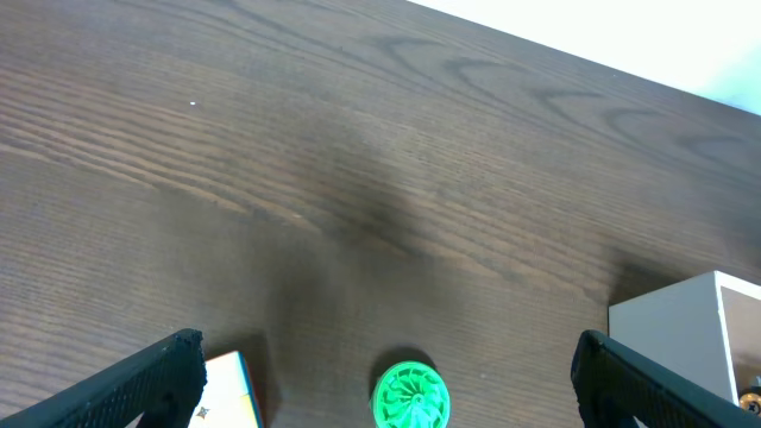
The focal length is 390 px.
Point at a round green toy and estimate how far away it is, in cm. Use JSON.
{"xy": [410, 396], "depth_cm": 25.3}
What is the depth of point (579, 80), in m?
0.496
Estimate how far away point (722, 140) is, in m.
0.502
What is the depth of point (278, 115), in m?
0.369
